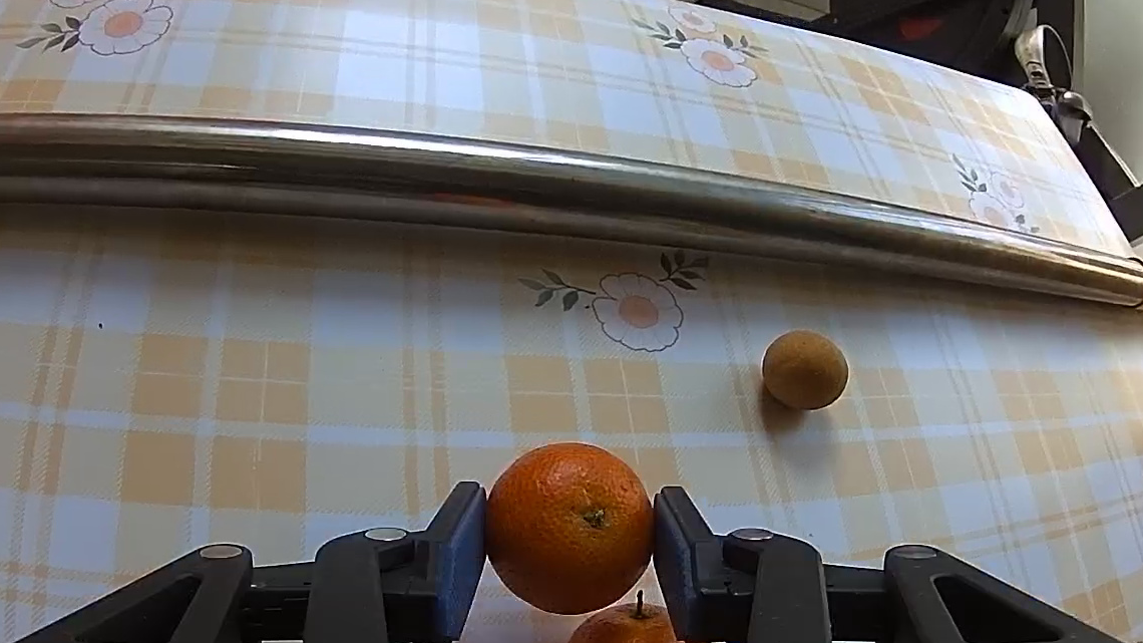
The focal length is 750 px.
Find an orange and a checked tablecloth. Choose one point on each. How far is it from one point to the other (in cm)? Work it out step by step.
Orange: pixel (570, 527), depth ≈ 13.9 cm
Checked tablecloth: pixel (79, 399), depth ≈ 17.0 cm
Gap across the image ≈ 13.3 cm
Depth gap = 17.0 - 13.9 = 3.1 cm
Total distance = sqrt(gap across the image^2 + depth gap^2) = sqrt(13.3^2 + 3.1^2) = 13.7 cm
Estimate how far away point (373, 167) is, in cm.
21.2
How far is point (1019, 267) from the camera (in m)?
0.301
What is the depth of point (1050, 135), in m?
0.455
